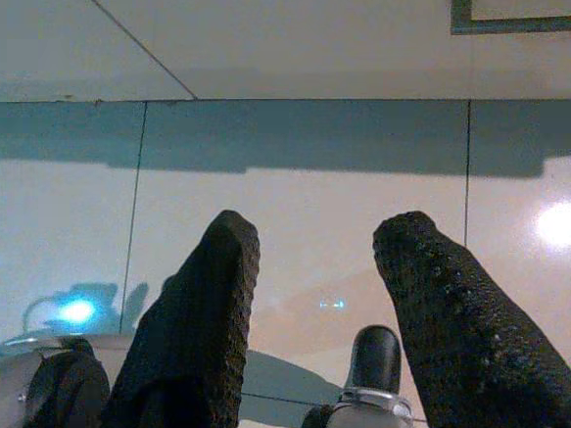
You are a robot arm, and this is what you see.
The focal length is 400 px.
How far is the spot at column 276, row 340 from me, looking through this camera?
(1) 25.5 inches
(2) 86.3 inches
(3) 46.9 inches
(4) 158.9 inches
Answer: 1
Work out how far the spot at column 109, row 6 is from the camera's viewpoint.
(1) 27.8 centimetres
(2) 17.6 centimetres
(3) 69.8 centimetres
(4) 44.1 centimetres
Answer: 4
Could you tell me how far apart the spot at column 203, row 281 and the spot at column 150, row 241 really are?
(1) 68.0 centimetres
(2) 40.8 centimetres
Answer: 1
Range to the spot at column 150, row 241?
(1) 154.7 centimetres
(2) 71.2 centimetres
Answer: 2
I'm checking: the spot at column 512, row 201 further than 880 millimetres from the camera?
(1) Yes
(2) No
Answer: 2
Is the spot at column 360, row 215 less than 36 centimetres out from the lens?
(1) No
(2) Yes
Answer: 1
